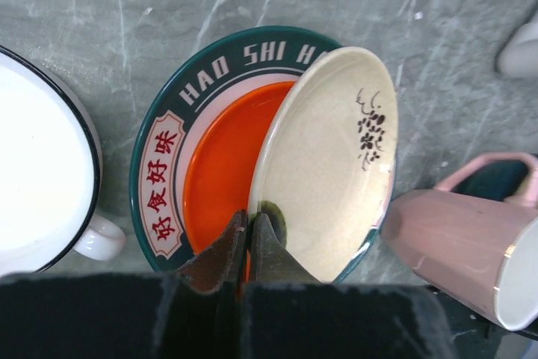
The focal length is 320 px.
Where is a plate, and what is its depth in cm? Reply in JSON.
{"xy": [260, 57], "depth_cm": 20.0}
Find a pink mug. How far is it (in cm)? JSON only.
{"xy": [485, 247], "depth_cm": 20.7}
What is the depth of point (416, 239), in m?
0.256
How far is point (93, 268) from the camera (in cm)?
20.1
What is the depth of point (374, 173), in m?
0.241
